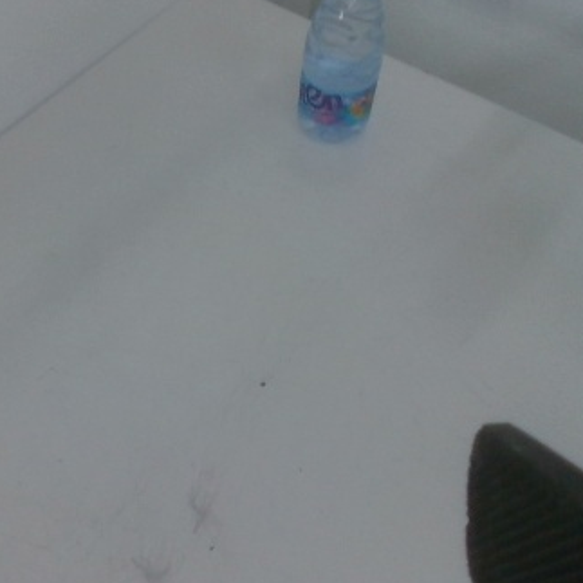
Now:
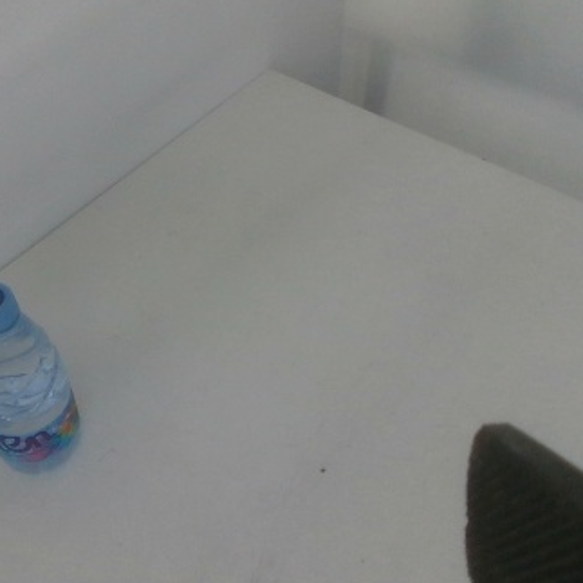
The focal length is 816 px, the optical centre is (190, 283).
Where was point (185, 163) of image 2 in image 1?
[125, 75]
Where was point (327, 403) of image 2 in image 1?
[269, 318]
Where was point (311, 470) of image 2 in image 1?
[252, 384]
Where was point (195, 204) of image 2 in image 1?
[136, 118]
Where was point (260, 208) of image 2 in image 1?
[203, 122]
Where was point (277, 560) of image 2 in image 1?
[218, 472]
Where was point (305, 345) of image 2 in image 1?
[248, 261]
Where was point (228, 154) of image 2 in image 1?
[170, 65]
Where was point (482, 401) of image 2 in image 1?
[423, 316]
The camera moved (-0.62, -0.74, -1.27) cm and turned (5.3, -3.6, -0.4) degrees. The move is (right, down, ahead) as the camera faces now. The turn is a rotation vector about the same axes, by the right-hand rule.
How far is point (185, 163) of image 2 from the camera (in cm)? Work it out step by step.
In image 1: (125, 75)
Lens distortion: small
With the camera's turn undone = (125, 75) rotated by (-5.3, 3.6, 0.4) degrees = (178, 154)
Disparity in y = 154 - 163 = -9 px, too small to triangulate
Depth ≈ 83.9 cm
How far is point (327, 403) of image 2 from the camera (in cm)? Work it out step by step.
In image 1: (269, 318)
Lens distortion: small
With the camera's turn undone = (269, 318) rotated by (-5.3, 3.6, 0.4) degrees = (322, 396)
Disparity in y = 396 - 403 = -7 px, too small to triangulate
Depth ≈ 62.9 cm
